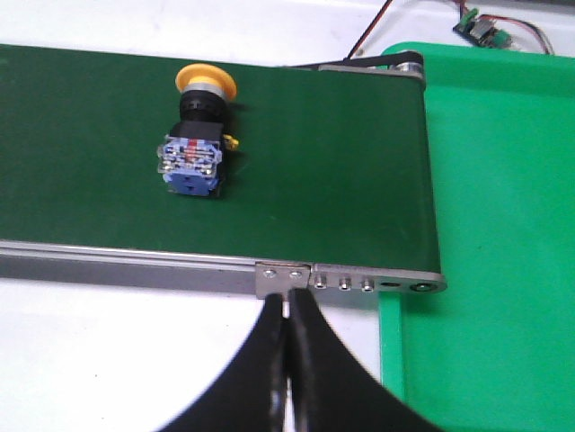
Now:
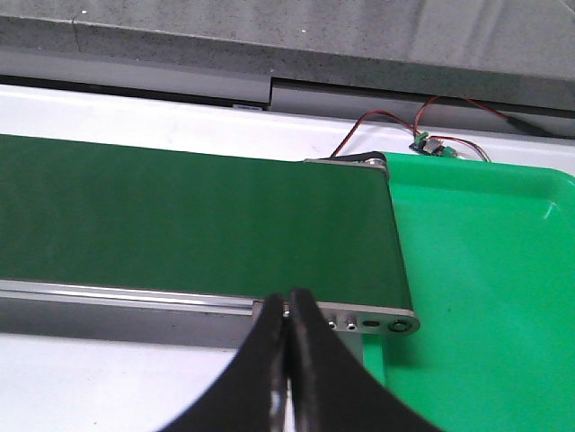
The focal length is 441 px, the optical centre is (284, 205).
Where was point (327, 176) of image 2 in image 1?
[349, 91]
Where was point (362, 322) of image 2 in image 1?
[380, 283]
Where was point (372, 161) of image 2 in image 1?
[405, 66]
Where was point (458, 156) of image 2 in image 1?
[513, 43]
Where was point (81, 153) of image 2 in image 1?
[44, 62]
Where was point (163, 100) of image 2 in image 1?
out of view
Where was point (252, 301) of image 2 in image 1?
[254, 263]
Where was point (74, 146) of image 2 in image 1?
[35, 52]
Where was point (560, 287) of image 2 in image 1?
out of view
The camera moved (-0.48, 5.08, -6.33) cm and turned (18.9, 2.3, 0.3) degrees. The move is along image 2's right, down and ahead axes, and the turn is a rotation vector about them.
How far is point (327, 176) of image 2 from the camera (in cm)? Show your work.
Match in image 1: (349, 91)
Lens distortion: small
Without the rotation = (349, 91) rotated by (-18.9, -2.3, -0.3) degrees = (329, 239)
Parallax in y = 239 - 176 = 63 px
Pixels from centre = 239 - 205 = 34 px
Depth = (focal length * move down - pixels from centre * move ahead) / parallax = (441 * 5.08 - 34 * (-6.33)) / 63 = (2240.28 - (-215.22)) / 63 = 2455.5 / 63 = 39.0 cm
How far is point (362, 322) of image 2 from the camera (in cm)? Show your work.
Match in image 1: (380, 283)
Lens distortion: small
Without the rotation = (380, 283) rotated by (-18.9, -2.3, -0.3) degrees = (373, 447)
Parallax in y = 447 - 322 = 125 px
Pixels from centre = 447 - 205 = 242 px
Depth = (focal length * move down - pixels from centre * move ahead) / parallax = (441 * 5.08 - 242 * (-6.33)) / 125 = (2240.28 - (-1531.86)) / 125 = 3772.14 / 125 = 30.2 cm
